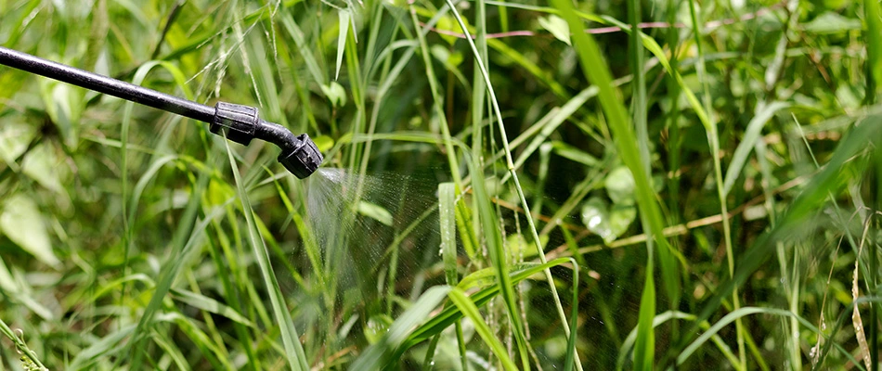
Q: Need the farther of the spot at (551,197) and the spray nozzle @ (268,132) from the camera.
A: The spot at (551,197) lies farther out.
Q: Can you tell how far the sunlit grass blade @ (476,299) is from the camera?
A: Somewhere near 0.764 metres.
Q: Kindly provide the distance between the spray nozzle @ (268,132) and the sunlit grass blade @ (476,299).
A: Approximately 0.194 metres.
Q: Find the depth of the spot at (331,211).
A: Approximately 0.970 metres.
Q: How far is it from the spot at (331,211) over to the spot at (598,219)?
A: I get 0.265 metres.
